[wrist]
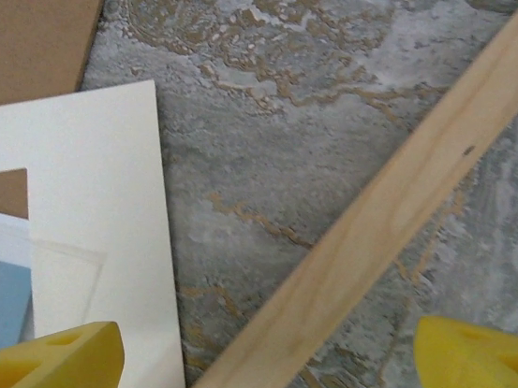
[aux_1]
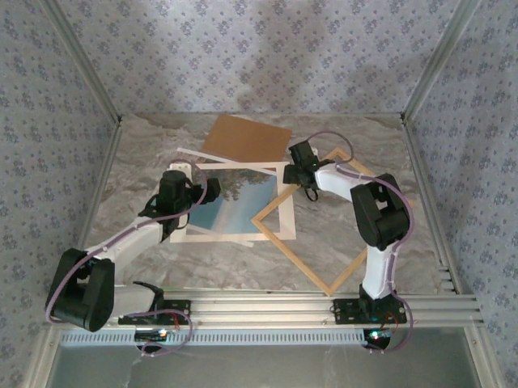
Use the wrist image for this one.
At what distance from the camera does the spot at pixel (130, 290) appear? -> roughly 12.5 centimeters
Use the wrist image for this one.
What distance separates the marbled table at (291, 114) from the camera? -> roughly 12.7 centimeters
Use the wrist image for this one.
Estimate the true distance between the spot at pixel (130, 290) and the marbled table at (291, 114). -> roughly 8.2 centimeters
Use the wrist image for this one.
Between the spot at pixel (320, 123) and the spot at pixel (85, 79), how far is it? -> roughly 8.9 centimeters
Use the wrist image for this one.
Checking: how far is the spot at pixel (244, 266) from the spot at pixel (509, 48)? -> roughly 11.0 centimeters
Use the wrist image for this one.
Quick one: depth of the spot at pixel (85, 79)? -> roughly 13.7 centimeters
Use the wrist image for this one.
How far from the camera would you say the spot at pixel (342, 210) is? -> roughly 12.1 centimeters
